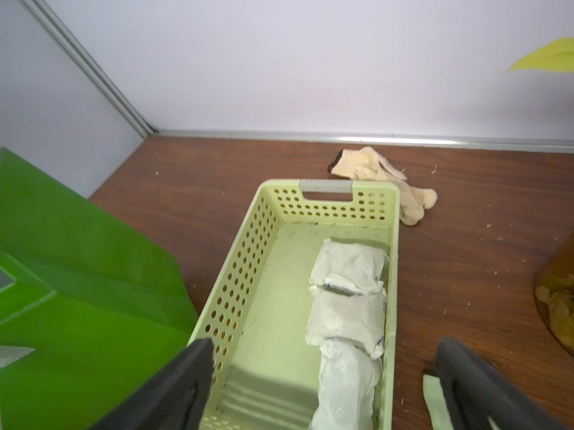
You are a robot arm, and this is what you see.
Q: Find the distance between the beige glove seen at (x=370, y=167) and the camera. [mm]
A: 437
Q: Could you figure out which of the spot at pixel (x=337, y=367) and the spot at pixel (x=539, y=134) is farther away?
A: spot at pixel (x=539, y=134)
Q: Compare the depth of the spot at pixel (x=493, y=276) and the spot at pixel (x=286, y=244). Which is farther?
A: spot at pixel (x=286, y=244)
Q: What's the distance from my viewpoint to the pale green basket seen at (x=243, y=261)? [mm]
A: 349
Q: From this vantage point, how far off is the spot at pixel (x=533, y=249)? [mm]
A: 280
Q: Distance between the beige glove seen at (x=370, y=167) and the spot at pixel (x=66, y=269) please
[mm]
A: 421
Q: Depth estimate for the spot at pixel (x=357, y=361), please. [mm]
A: 242
